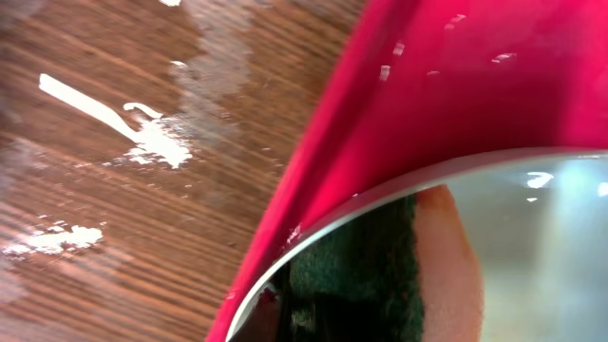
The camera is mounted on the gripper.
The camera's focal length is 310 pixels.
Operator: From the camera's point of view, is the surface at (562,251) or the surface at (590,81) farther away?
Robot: The surface at (562,251).
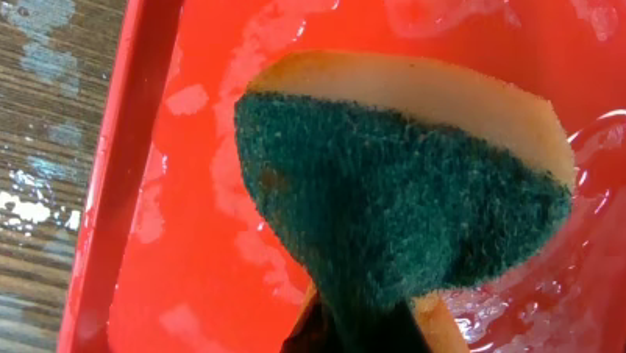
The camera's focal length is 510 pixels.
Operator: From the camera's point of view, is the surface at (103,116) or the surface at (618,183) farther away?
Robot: The surface at (618,183).
